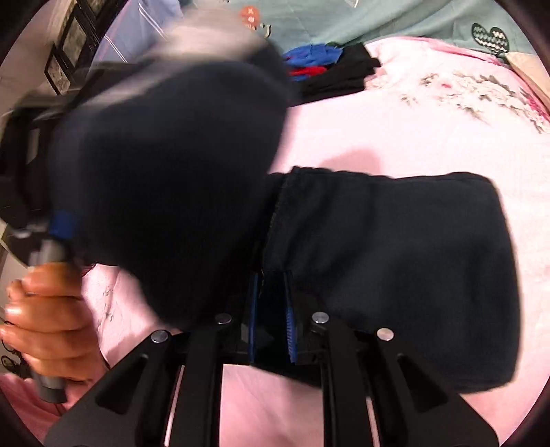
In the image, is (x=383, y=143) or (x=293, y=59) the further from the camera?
(x=293, y=59)

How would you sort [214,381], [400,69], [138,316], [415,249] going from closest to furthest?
[214,381], [415,249], [138,316], [400,69]

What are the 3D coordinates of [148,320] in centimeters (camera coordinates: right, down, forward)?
(-13.0, 10.1, 17.8)

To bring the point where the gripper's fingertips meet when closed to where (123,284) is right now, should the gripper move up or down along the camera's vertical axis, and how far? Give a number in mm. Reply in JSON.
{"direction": "down", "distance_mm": 51}

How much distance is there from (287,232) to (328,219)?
28mm

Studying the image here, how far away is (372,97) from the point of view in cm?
26.2

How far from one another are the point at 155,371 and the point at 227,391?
9.1 cm

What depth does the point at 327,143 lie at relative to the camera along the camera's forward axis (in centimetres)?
24.4

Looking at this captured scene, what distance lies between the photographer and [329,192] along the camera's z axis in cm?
14.2

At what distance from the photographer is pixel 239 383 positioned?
0.358ft

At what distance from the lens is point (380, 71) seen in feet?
0.948

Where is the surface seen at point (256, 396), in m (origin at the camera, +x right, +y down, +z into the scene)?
(-0.010, 0.108, 0.100)

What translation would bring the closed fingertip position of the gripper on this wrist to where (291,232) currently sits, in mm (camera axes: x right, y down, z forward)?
(12, -31, 9)

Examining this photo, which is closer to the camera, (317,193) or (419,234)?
(419,234)

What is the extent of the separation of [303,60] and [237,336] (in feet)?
1.412

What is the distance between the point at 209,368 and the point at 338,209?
0.386 ft

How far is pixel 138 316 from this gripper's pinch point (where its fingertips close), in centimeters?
17.6

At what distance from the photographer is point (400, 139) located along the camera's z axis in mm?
195

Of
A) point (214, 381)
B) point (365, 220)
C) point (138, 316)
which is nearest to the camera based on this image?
point (214, 381)

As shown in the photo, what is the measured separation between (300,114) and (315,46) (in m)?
0.212

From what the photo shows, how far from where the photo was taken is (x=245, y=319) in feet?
0.259

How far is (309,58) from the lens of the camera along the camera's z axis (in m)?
0.307

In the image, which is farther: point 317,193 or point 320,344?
point 317,193

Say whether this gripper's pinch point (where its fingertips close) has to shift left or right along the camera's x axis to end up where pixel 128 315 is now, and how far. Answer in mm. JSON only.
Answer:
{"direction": "left", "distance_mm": 175}

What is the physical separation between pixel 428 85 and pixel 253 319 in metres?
0.410

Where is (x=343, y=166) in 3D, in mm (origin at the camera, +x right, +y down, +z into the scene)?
(75, -61, 211)

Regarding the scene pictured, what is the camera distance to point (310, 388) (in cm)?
9.3
